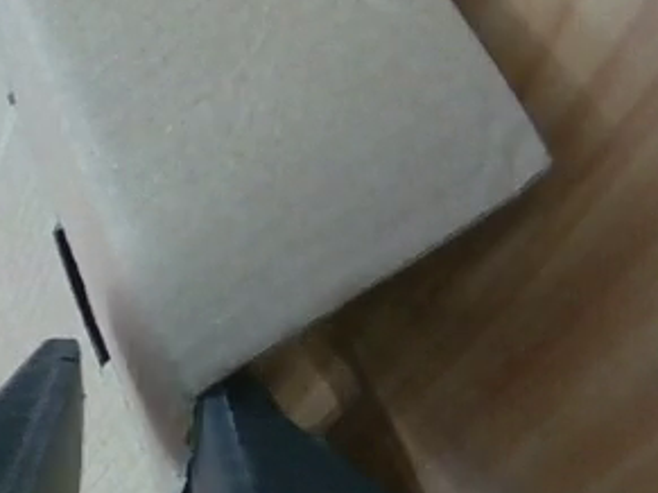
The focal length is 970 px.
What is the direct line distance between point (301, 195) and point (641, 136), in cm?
3.7

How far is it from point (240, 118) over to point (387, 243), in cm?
2.5

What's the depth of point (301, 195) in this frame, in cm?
11.6

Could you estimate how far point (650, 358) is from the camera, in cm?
11.4

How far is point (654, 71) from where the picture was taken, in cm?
11.0

